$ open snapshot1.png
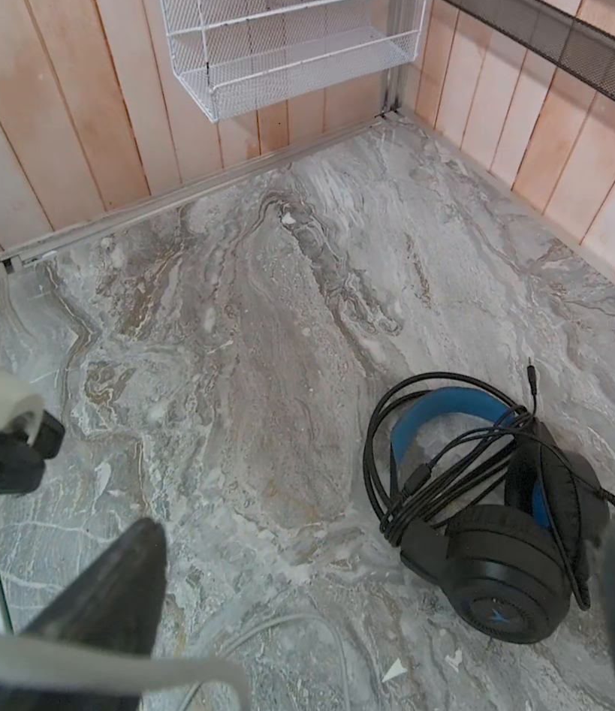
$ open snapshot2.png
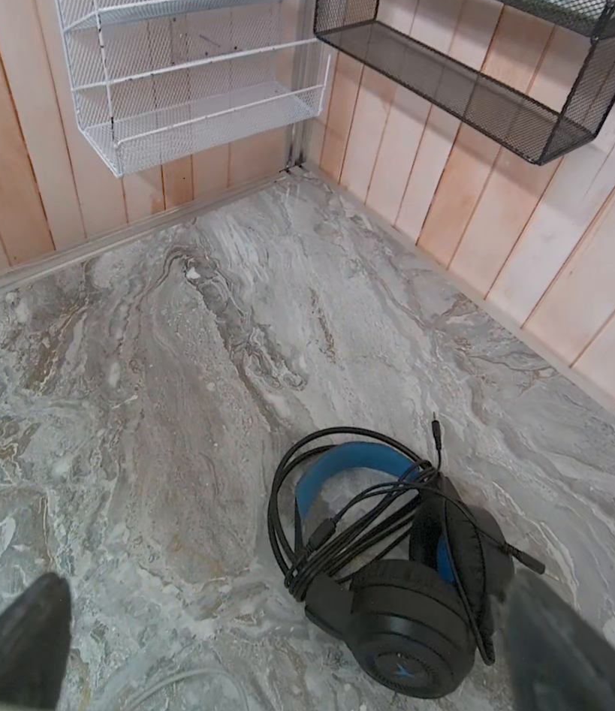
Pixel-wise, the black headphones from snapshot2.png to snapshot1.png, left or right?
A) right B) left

A

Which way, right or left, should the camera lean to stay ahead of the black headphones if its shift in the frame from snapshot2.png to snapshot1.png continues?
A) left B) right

B

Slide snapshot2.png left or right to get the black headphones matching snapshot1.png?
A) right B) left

A

